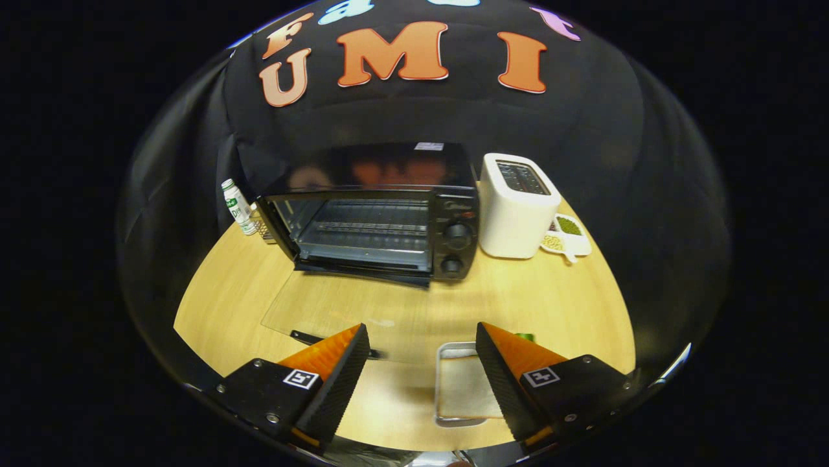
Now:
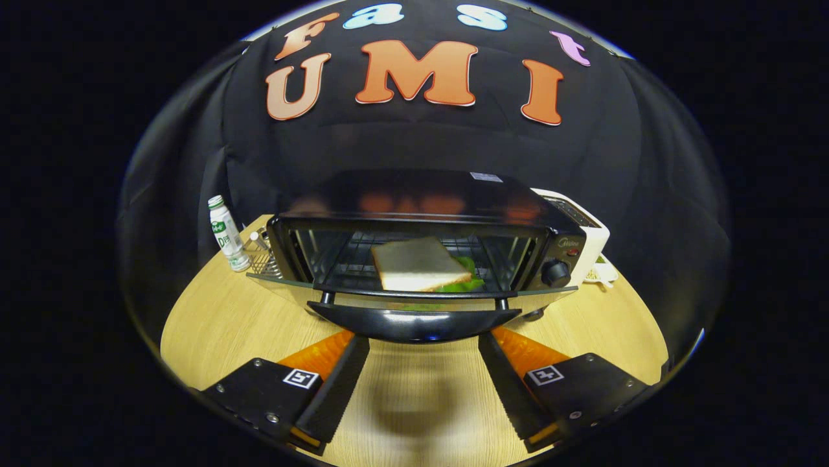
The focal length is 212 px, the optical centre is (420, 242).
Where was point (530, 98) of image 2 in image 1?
[508, 68]
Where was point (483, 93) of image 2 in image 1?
[456, 66]
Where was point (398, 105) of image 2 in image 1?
[376, 84]
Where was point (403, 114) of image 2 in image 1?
[382, 92]
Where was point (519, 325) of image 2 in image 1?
[437, 282]
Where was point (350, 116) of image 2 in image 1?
[336, 97]
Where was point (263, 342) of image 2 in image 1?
[264, 283]
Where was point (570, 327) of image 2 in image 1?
[489, 294]
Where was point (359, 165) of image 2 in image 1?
[349, 138]
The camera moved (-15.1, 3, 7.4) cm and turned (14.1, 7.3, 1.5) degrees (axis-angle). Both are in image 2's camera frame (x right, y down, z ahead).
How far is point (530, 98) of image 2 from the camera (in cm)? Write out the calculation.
Same point in image 1: (508, 68)
Lens distortion: too large to triangulate
Depth by eye ≈ 44.3 cm
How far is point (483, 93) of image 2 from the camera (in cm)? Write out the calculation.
Same point in image 1: (456, 66)
Lens distortion: too large to triangulate
Depth by eye ≈ 45.2 cm
